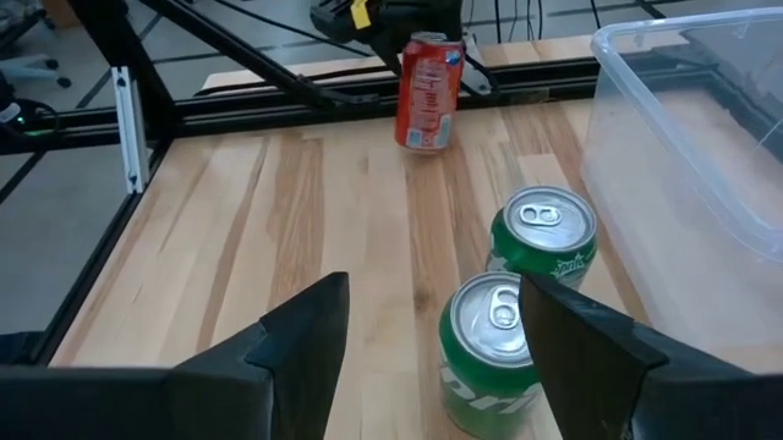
Let's figure out how wide the red can is. -> 6.1 centimetres
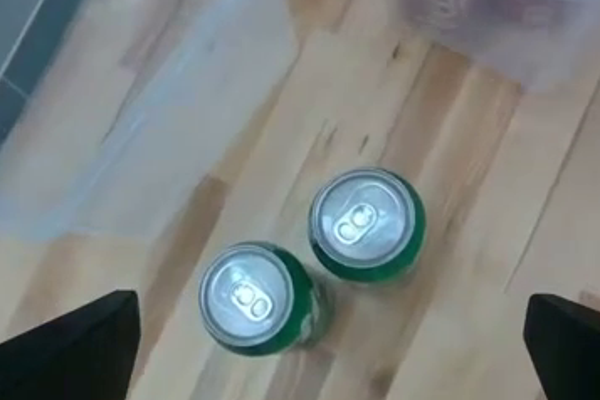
Let's figure out how wide the can seen at 367,214 is. -> 6.2 centimetres
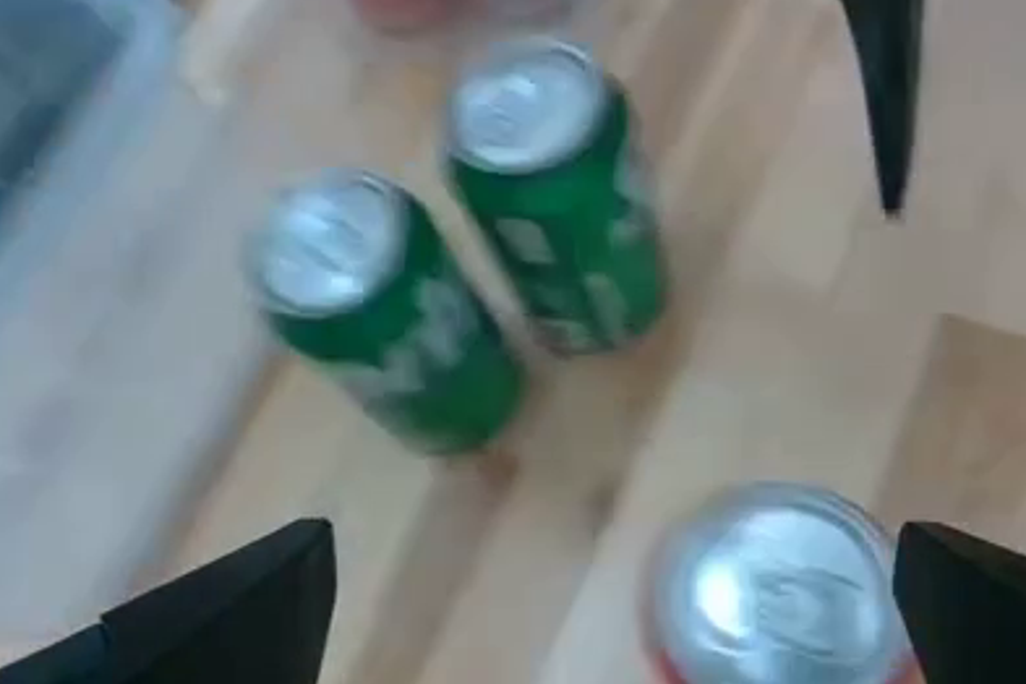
Let's figure out how wide the green can seen at 377,311 is. -> 5.6 centimetres
